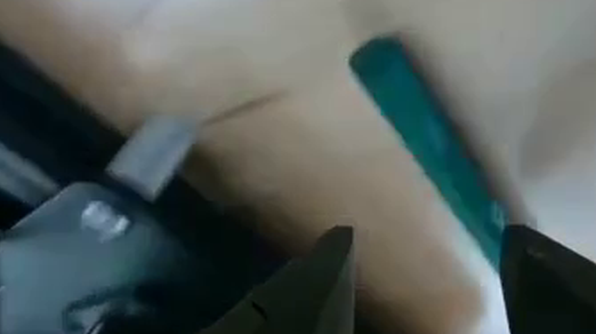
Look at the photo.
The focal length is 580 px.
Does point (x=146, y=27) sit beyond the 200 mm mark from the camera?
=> no
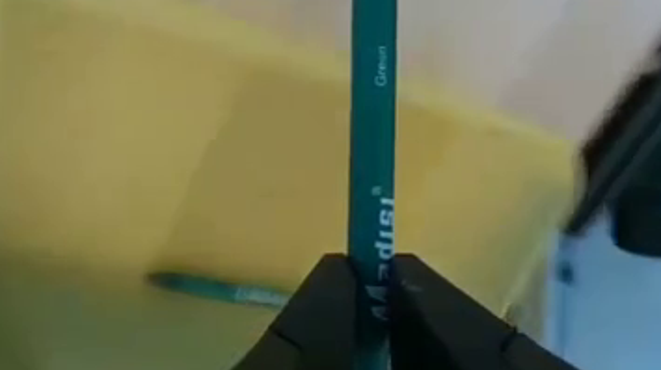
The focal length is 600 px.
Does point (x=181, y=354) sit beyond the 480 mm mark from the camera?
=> no
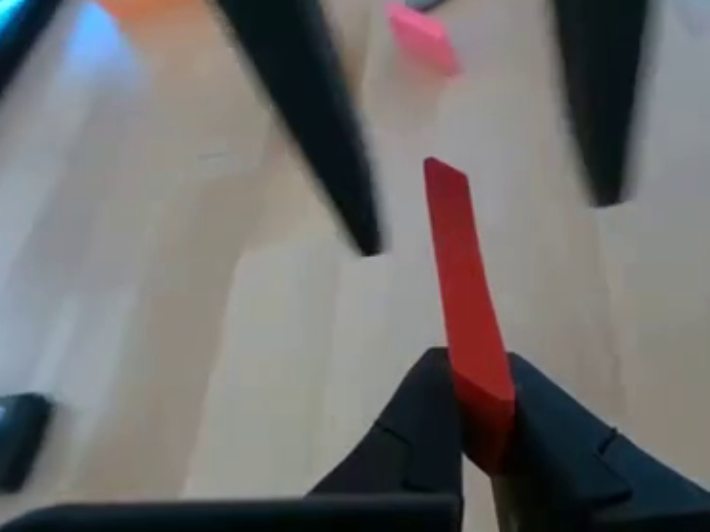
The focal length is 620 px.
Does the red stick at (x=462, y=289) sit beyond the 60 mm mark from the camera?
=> yes
